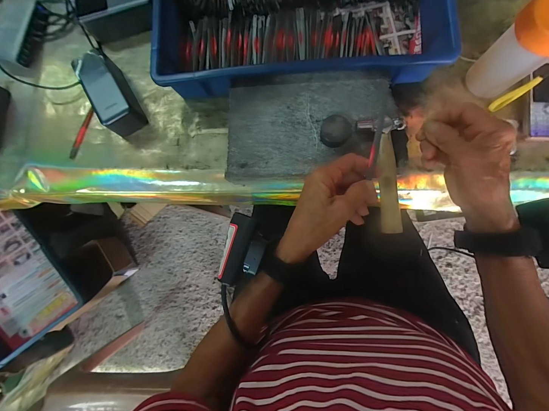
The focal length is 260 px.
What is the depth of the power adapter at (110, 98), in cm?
41.9
